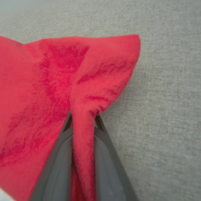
How far off is the spot at 102,63 from whoever took this picture? [centimetres]
9.0
In the actual world, the spot at 173,106 is how far from the red cloth at pixel 81,131? [centimetres]
6.8
From where this photo was taken, how far away is the red cloth at pixel 81,131? [centimetres]
7.6
The spot at 102,63 is how far from the spot at 117,133? [centimetres]
5.0
